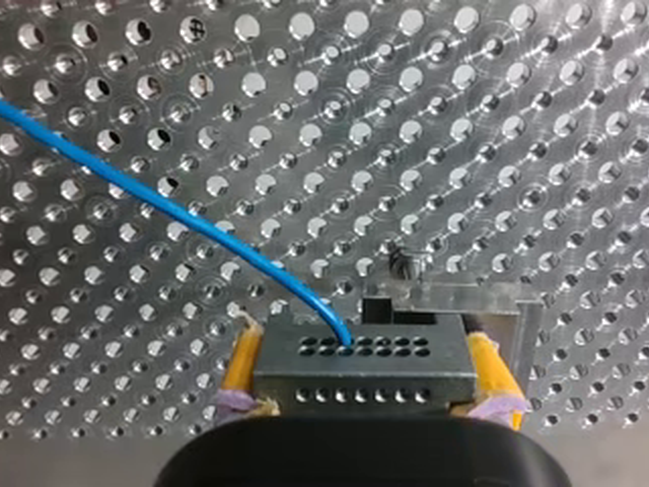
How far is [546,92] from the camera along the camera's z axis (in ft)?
0.760

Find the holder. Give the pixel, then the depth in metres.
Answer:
(477, 297), 0.147 metres

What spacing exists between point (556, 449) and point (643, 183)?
14.5 cm

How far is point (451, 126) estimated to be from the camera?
0.786 feet

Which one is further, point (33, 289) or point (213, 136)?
point (33, 289)

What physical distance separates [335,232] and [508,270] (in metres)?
0.078

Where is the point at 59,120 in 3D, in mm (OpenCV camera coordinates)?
(-104, -48, 249)

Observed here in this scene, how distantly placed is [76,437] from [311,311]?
0.478ft

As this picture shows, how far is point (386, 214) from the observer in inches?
10.12

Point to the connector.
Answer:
[372, 384]

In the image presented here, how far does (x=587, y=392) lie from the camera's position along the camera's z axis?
11.46 inches

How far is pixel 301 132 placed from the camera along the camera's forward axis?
24.4 cm

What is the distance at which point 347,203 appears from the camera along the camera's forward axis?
0.257 m

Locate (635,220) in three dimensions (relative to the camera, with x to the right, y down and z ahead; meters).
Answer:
(0.131, -0.010, 0.251)

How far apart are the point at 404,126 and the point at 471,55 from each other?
0.036m

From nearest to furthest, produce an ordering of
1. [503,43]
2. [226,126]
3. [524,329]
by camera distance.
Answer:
[524,329]
[503,43]
[226,126]

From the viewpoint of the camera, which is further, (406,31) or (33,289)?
(33,289)

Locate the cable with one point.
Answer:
(128,187)

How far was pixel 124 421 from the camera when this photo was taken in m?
0.314

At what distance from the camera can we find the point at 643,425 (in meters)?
0.298
